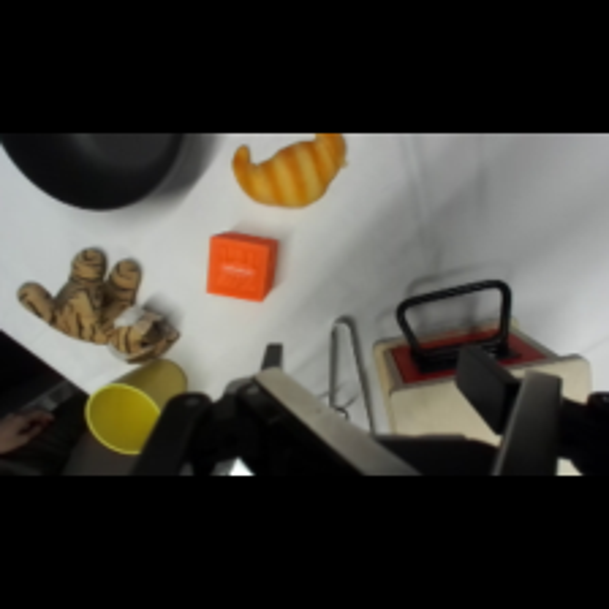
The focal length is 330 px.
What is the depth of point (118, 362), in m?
0.400
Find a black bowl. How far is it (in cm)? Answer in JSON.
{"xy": [99, 172], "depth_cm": 32.3}
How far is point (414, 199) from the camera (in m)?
0.326
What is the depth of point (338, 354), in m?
0.376
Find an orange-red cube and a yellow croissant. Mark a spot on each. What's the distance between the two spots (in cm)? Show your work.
Orange-red cube: at (243, 267), depth ≈ 30.9 cm
Yellow croissant: at (300, 175), depth ≈ 30.1 cm
Offset across the image ≈ 10.0 cm
Depth offset = 30.9 - 30.1 = 0.8 cm
Total distance = sqrt(offset across the image^2 + depth offset^2) = sqrt(10.0^2 + 0.8^2) = 10.0 cm
